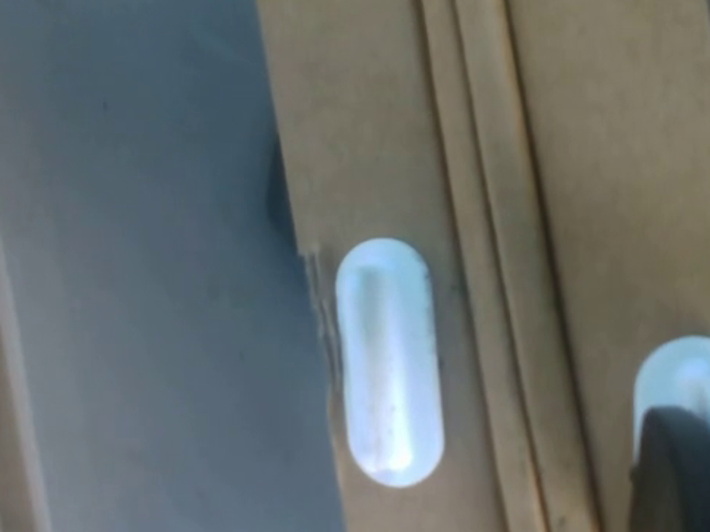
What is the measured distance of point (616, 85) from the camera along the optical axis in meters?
0.123

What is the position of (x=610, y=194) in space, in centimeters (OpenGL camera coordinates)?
(3.5, 1.0, -12.3)

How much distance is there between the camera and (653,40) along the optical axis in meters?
0.121

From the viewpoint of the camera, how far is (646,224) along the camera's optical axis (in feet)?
0.397

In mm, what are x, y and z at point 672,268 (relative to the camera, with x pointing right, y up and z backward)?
(43, 0, -120)

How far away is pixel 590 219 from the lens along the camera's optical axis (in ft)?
0.406

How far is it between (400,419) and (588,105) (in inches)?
2.09

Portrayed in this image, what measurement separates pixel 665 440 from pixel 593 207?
3.6cm

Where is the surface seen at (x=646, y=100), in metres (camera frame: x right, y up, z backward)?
(0.040, 0.022, -0.121)

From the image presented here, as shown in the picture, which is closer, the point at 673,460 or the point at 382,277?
the point at 673,460

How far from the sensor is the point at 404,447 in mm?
133

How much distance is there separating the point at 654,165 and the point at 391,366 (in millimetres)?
47

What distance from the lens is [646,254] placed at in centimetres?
12.1

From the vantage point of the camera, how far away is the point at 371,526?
0.137m

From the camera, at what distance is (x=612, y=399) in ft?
0.403

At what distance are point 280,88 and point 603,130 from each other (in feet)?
0.167

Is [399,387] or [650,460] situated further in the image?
[399,387]

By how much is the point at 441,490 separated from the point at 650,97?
6.4 centimetres

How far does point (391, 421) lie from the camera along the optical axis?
0.438ft
